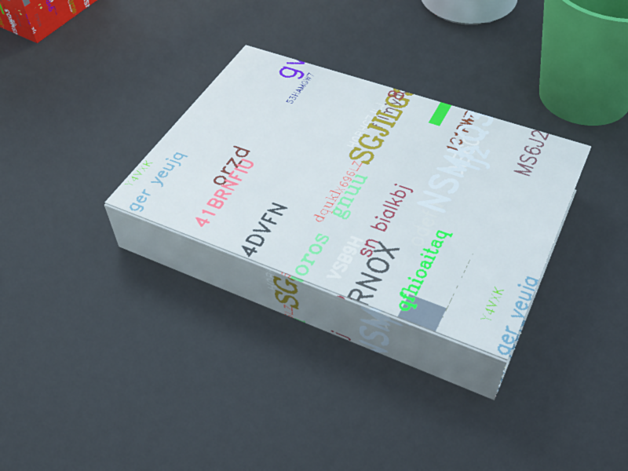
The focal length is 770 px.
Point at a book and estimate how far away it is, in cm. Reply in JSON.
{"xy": [357, 211], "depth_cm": 38.4}
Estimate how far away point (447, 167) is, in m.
0.402
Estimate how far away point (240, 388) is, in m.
0.362
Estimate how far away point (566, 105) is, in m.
0.463
